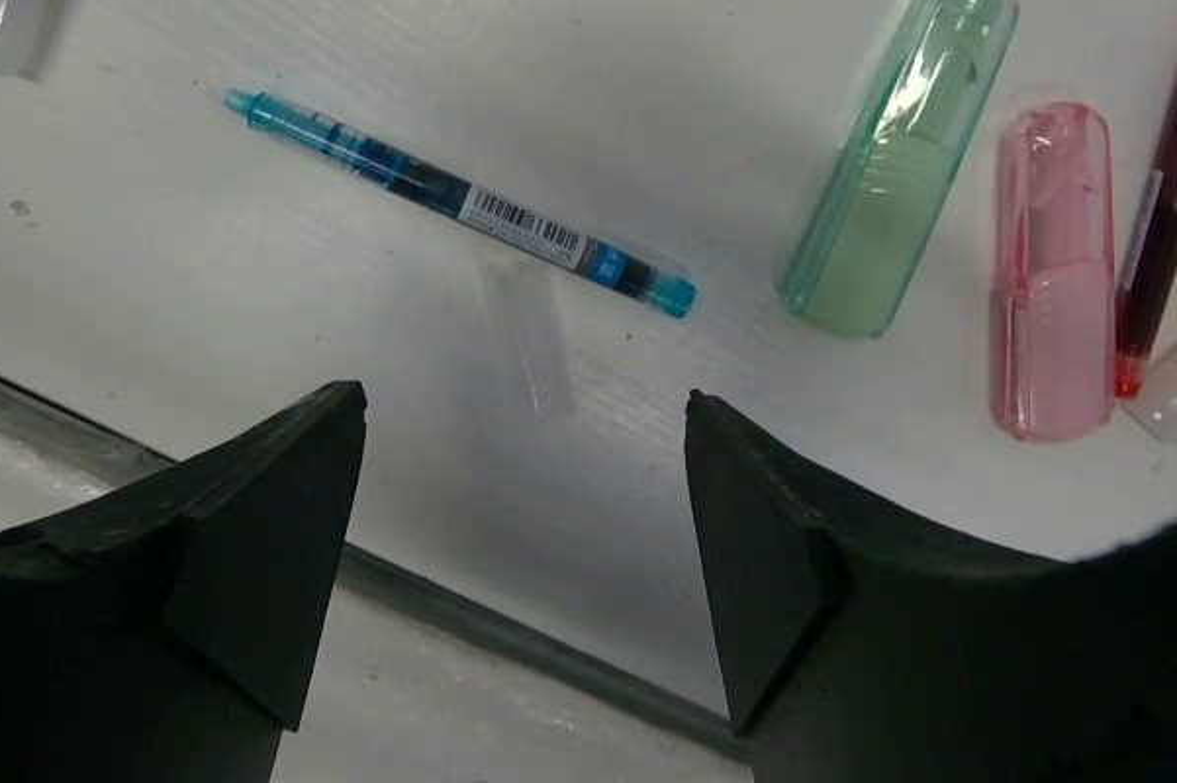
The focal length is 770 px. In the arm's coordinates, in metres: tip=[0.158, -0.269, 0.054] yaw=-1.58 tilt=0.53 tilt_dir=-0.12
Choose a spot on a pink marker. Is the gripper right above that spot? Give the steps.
Pink marker: pixel (1052, 323)
Going straight down, the gripper lands at: (515, 324)
Error right in the picture ≈ 0.129 m
Error up in the picture ≈ 0.003 m
Picture right, in the arm's axes = (cos(yaw), sin(yaw)) = (cos(-1.58), sin(-1.58)) = (-0.009, -1.000)
Picture up, in the arm's axes = (-sin(yaw), cos(yaw)) = (1.000, -0.009)
Move = error right * picture right + error up * picture up = 0.129 * (-0.009, -1.000) + 0.003 * (1.000, -0.009) = (0.002, -0.129) m
New position = tip + move = (0.158, -0.269) + (0.002, -0.129) = (0.160, -0.398) m
Length of the move = sqrt(0.002^2 + (-0.129)^2) = 0.129 m
Lined up (within 0.02 m)? 0.129 >= 0.02, so no
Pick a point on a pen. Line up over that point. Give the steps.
Pen: pixel (351, 151)
Going straight down, the gripper lands at: (515, 324)
Error right in the picture ≈ -0.036 m
Error up in the picture ≈ 0.043 m
Picture right, in the arm's axes = (cos(yaw), sin(yaw)) = (cos(-1.58), sin(-1.58)) = (-0.009, -1.000)
Picture up, in the arm's axes = (-sin(yaw), cos(yaw)) = (1.000, -0.009)
Move = error right * picture right + error up * picture up = -0.036 * (-0.009, -1.000) + 0.043 * (1.000, -0.009) = (0.043, 0.036) m
New position = tip + move = (0.158, -0.269) + (0.043, 0.036) = (0.201, -0.233) m
Length of the move = sqrt(0.043^2 + 0.036^2) = 0.056 m
Lined up already (within 0.02 m)? 0.056 >= 0.02, so no
